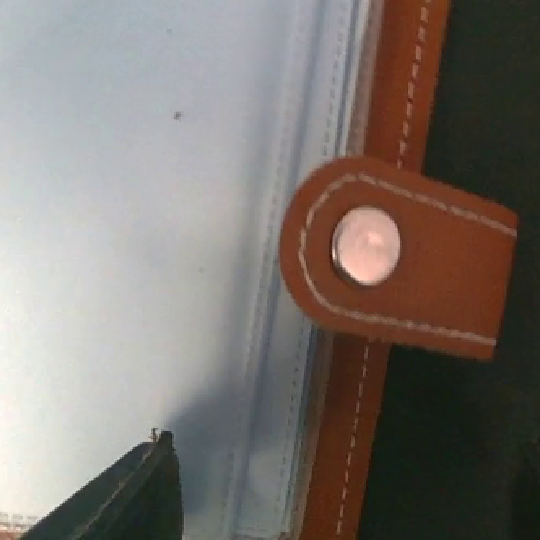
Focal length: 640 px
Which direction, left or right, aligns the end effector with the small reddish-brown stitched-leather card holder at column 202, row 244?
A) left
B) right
A
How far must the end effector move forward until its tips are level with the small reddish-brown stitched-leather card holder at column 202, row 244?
1.2 centimetres.
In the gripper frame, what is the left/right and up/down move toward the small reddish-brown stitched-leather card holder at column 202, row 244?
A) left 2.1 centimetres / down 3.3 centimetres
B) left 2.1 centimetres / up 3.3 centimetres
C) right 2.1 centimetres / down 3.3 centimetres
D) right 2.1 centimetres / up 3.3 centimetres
B
